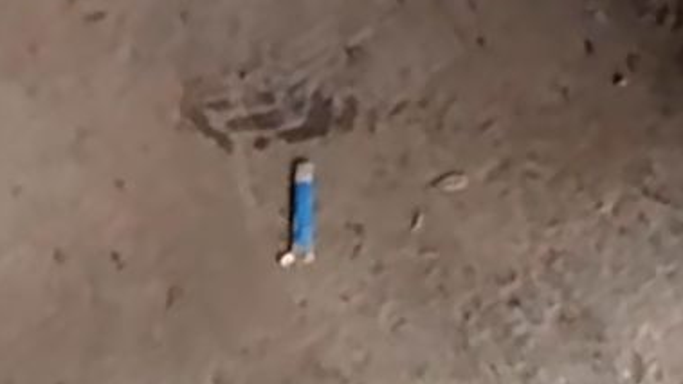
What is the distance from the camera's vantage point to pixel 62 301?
50.2 cm

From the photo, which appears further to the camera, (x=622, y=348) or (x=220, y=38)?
(x=220, y=38)

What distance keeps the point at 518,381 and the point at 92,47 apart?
0.775ft

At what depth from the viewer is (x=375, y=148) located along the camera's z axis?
20.75 inches

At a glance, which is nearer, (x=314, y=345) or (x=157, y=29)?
(x=314, y=345)

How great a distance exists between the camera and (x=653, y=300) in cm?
49.4

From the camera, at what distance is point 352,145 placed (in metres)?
0.528

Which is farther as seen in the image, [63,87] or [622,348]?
[63,87]

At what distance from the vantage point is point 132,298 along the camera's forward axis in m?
0.502

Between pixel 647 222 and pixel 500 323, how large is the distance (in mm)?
76

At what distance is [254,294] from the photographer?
0.501m

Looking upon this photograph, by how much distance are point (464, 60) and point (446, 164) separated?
51mm

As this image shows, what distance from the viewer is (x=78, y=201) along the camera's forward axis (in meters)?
0.522

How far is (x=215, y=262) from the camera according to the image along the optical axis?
508mm

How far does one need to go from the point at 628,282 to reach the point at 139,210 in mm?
203

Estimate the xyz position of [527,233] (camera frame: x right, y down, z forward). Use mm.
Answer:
(76, 17, 507)

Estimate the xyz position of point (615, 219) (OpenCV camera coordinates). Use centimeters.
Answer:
(11.3, 1.1, 50.7)

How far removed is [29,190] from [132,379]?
97mm

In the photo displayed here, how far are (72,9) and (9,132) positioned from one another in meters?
0.065

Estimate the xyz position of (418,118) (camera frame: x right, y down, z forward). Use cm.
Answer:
(3.3, -3.2, 53.2)

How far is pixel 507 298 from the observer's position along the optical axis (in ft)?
1.623
